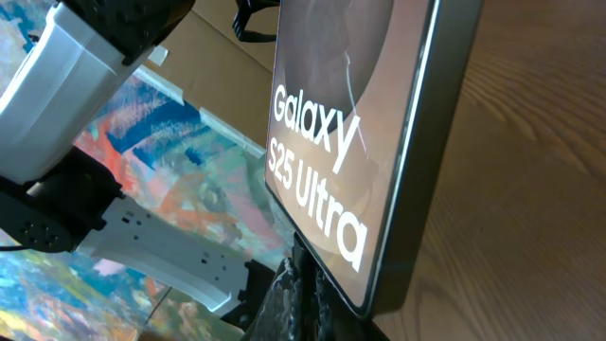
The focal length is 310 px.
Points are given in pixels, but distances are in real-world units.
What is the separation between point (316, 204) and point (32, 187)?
13.78 inches

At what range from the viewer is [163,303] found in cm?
128.8

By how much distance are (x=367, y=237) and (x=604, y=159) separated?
38.1 cm

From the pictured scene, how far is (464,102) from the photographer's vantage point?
0.511 metres

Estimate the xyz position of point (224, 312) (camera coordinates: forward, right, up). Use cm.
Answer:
(39.8, -9.8, -18.7)

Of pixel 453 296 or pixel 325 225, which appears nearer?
pixel 325 225

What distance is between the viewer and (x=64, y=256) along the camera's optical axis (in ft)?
3.777

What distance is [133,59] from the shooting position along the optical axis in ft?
0.726

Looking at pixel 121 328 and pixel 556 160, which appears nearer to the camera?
pixel 556 160

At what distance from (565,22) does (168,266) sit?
0.631m

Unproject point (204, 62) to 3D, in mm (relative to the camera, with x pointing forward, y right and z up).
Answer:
(821, -255, 286)

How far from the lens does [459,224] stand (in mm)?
393

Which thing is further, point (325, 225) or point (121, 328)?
point (121, 328)

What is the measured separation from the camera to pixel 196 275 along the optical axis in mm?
376

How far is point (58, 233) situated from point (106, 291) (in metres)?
1.192

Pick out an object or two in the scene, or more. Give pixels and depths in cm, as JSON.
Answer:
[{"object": "phone", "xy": [341, 123], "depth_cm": 6.5}]

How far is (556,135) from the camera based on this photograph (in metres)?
0.354

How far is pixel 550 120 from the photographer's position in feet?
1.214
